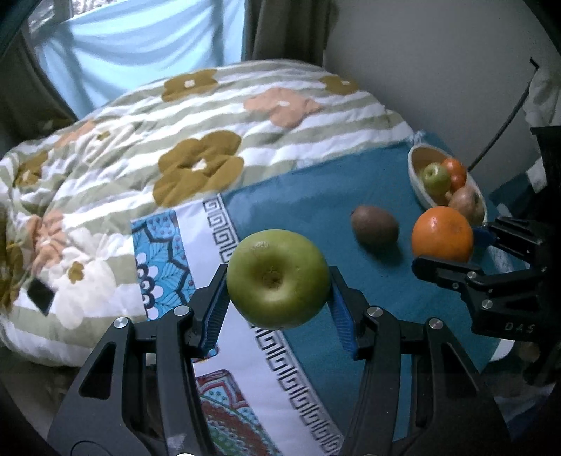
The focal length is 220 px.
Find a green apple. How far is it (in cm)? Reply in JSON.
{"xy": [277, 274], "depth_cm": 8.7}
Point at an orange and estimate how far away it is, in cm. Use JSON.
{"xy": [443, 235], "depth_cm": 11.7}
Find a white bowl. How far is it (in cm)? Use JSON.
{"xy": [421, 154], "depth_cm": 33.7}
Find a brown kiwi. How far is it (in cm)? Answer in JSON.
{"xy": [374, 227], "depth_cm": 22.7}
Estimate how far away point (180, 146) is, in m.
0.577
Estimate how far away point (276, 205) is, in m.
0.270
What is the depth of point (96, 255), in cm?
38.1
